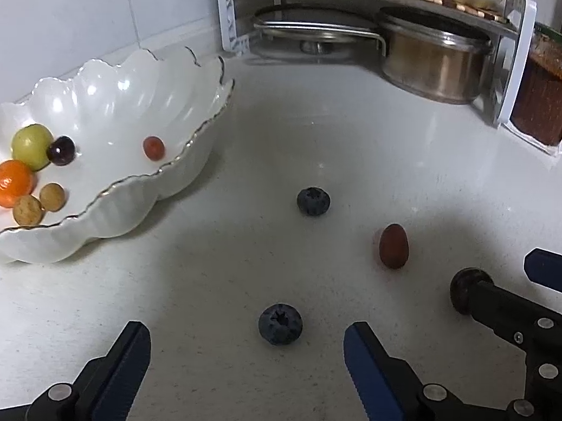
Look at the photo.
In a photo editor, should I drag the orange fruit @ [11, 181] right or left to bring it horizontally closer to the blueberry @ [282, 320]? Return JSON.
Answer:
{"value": "right"}
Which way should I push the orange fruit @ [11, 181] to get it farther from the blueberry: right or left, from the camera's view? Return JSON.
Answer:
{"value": "left"}
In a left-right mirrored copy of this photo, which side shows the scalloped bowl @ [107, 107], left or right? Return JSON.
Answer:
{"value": "right"}
